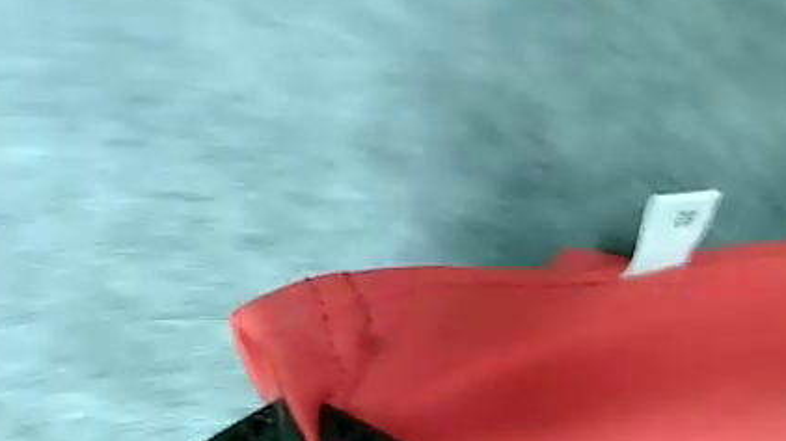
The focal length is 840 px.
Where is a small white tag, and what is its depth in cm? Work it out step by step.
Pixel: (678, 231)
Opposite edges: (640, 224), (699, 241)
Span in pixels = √((699 - 640)² + (241 - 224)²) = 61 px
Real span ≈ 1.4 cm
Distance from the camera = focal length · real span / span in pixels = 840 · 1.4 / 61 = 19.3 cm
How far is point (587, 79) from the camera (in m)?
0.174
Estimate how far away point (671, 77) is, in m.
0.174
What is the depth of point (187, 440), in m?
0.212
